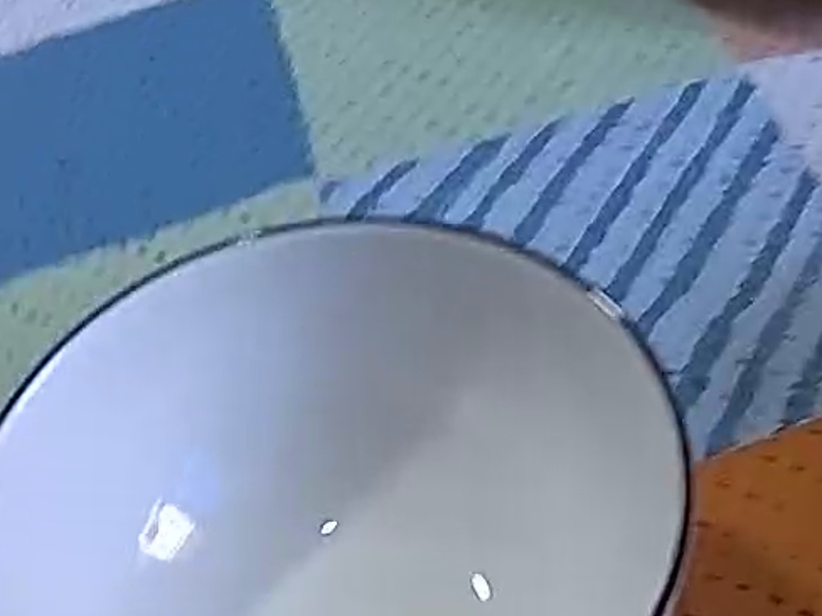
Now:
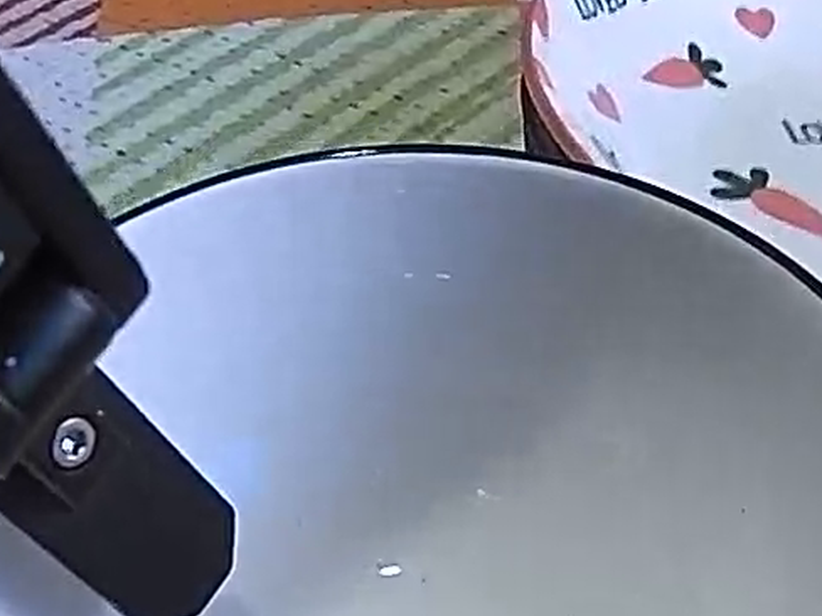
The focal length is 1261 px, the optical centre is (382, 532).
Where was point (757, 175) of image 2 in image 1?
out of view
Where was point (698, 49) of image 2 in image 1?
out of view
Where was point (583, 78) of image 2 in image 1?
out of view
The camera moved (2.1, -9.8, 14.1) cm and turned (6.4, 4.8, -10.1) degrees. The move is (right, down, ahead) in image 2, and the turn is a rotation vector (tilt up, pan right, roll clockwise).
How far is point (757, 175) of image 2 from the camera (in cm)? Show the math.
Match in image 1: out of view, so can't triangulate
Depth ≈ 25.4 cm
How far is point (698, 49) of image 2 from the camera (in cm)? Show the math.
Match in image 1: out of view, so can't triangulate
Depth ≈ 28.2 cm
